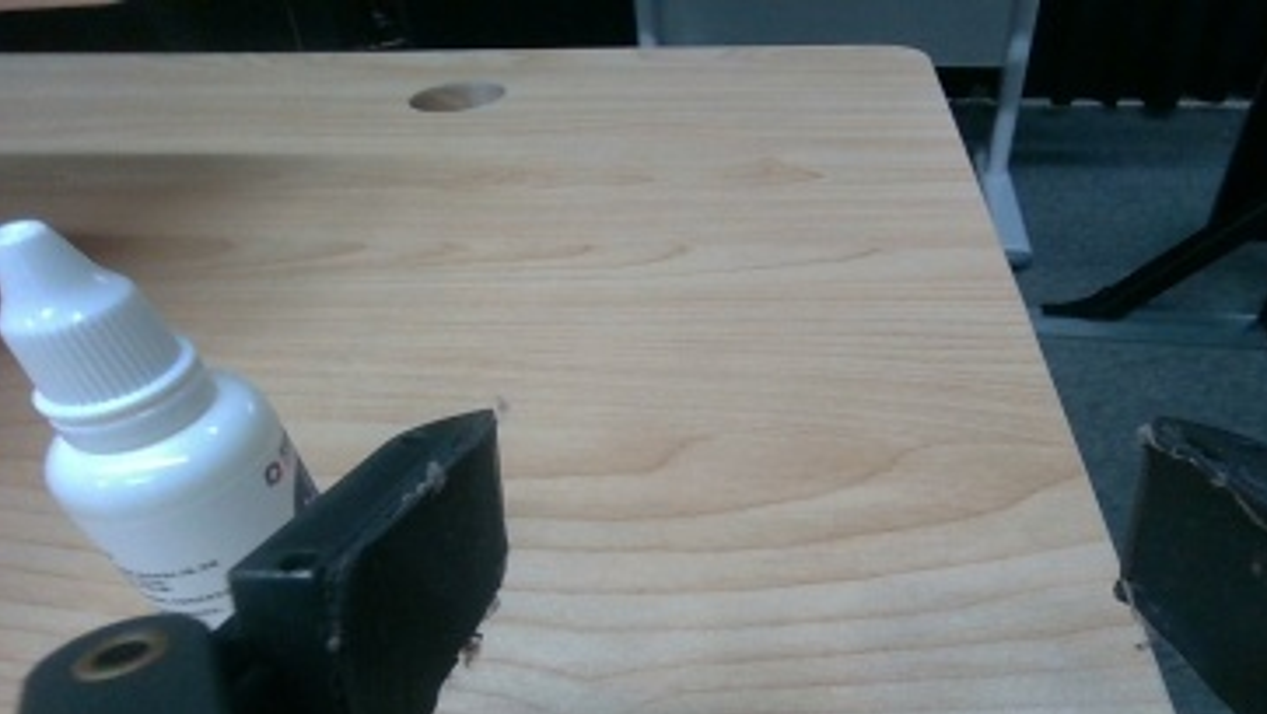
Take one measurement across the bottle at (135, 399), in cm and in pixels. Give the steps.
Actual span ≈ 2.8 cm
Endpoints: (51, 484), (192, 343)
Span in the image = √((192 − 51)² + (484 − 343)²) = 199 px
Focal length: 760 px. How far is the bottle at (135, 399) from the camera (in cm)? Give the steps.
Depth = focal length × actual span / span in the image = 760 × 2.8 / 199 = 10.7 cm
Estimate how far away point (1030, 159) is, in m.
1.63
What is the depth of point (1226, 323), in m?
1.14
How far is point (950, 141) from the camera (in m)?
0.33
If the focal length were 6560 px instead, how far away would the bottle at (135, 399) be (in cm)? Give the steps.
Depth = focal length × actual span / span in the image = 6560 × 2.8 / 199 = 92.3 cm
